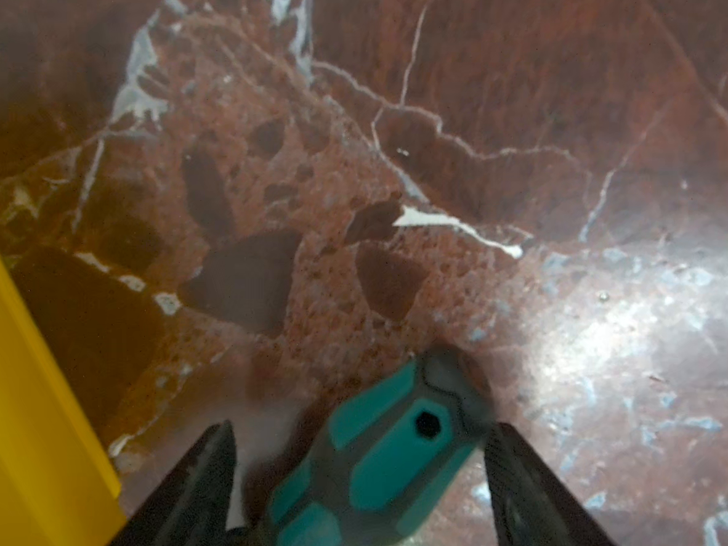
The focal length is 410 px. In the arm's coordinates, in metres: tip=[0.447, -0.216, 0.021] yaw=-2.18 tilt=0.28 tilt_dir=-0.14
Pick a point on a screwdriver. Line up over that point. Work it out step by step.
Screwdriver: at (397, 439)
Going straight down, the gripper lands at: (361, 446)
Error right in the picture ≈ 0.009 m
Error up in the picture ≈ 0.010 m
Picture right, in the arm's axes = (cos(yaw), sin(yaw)) = (cos(-2.18), sin(-2.18)) = (-0.572, -0.820)
Picture up, in the arm's axes = (-sin(yaw), cos(yaw)) = (0.820, -0.572)
Move = error right × picture right + error up × picture up = 0.009 × (-0.572, -0.820) + 0.010 × (0.820, -0.572) = (0.003, -0.013) m
Goal = tip + move = (0.447, -0.216) + (0.003, -0.013) = (0.450, -0.229) m
Distance to move = √(0.003² + (-0.013)²) = 0.013 m
Already lined up (within 0.02 m)? 0.013 < 0.02, so yes
